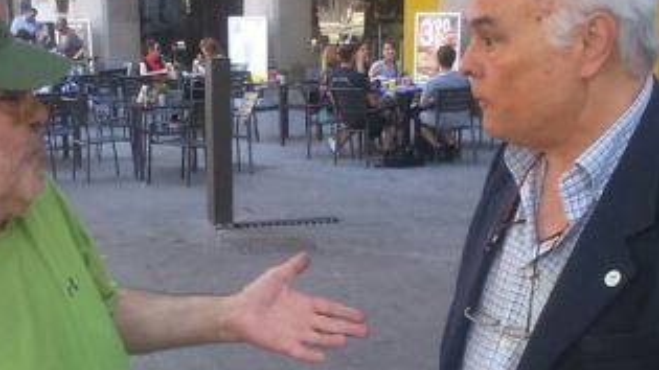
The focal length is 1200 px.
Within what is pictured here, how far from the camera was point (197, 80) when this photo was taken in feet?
48.4

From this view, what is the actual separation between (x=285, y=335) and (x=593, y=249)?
73cm

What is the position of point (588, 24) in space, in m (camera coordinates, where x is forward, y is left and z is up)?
(1.89, -0.40, 0.25)

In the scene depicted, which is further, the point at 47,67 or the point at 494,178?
the point at 494,178

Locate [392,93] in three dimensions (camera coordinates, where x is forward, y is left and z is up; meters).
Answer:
(14.57, -0.75, 1.09)

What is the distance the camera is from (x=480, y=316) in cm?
213

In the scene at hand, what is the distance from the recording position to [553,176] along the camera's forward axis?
81.0 inches

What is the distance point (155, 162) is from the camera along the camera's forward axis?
15.1 meters

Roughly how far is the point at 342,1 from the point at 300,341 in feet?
85.0

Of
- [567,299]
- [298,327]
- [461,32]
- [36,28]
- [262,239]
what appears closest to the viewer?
[567,299]

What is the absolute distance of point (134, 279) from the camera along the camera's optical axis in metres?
8.30

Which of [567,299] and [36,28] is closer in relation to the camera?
[567,299]

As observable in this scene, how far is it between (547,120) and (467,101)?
40.1ft

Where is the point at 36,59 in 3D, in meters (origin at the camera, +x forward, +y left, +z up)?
(1.87, 0.46, 0.19)

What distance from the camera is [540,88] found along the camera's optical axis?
1.95 metres

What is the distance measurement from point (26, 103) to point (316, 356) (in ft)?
2.47

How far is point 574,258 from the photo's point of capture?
1.83 meters

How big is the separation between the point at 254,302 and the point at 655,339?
2.92ft

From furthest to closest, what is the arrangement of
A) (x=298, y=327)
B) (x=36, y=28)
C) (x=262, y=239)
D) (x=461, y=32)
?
(x=36, y=28) > (x=461, y=32) > (x=262, y=239) > (x=298, y=327)

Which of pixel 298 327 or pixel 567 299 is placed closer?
pixel 567 299

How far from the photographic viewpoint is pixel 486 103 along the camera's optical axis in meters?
2.04

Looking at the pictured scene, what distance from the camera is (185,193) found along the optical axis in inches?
486

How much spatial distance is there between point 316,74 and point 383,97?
421 centimetres
